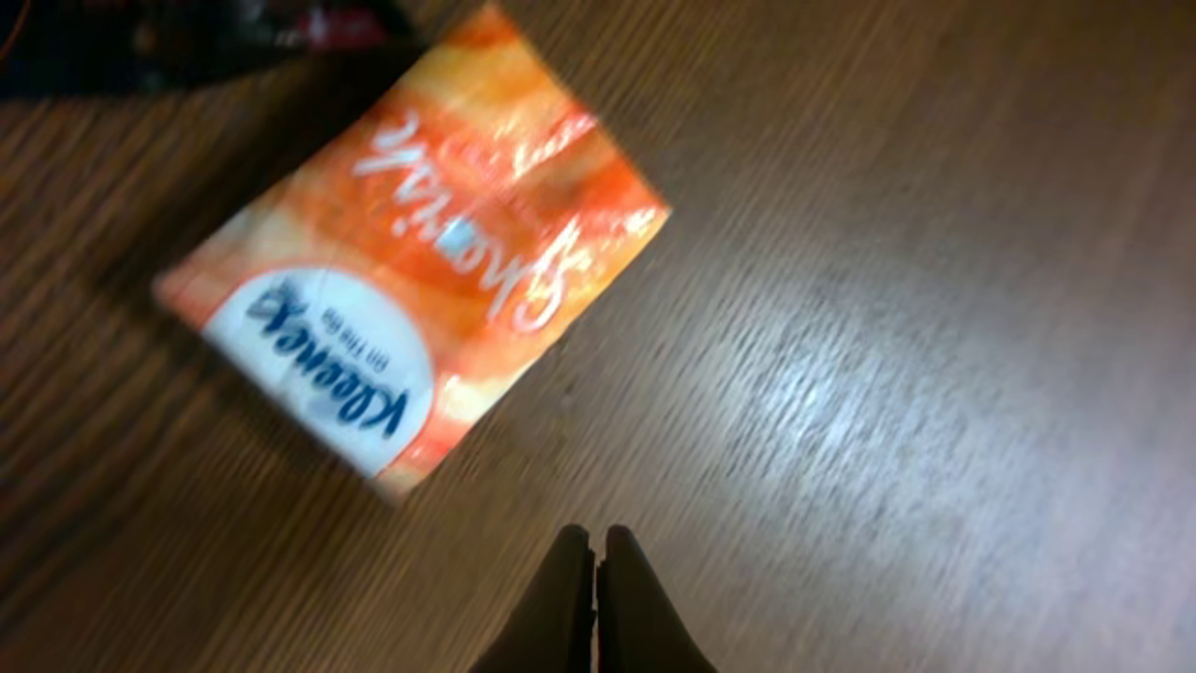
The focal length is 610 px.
- open gripper how much for the tissue pack seen at (421, 262) (inches)? Reply in plain English.
- Approximately 2 inches.
- I'm curious how long the tissue pack seen at (421, 262) is. Answer in inches. Reply in plain English.
- That's around 3 inches.
